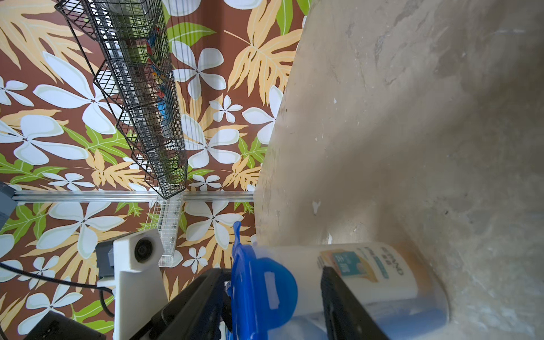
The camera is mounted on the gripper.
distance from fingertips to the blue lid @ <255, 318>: 0.028 m.
